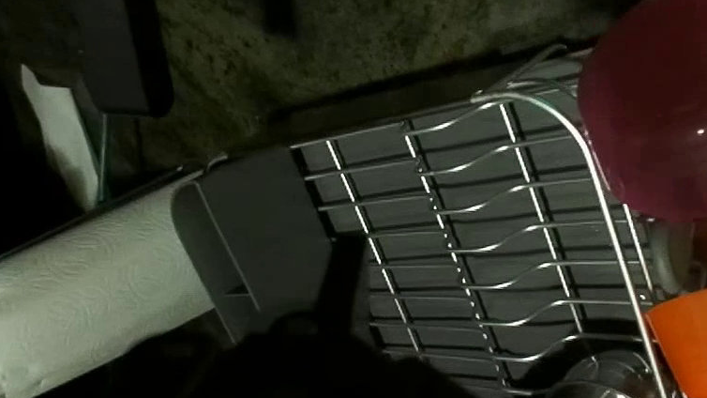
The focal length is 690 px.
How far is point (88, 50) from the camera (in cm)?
40.8
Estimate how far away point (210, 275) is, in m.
0.567
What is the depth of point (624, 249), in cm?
37.4
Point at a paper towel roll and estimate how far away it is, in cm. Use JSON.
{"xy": [97, 289], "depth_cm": 66.1}
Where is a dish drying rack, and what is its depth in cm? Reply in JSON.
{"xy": [513, 256], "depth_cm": 52.7}
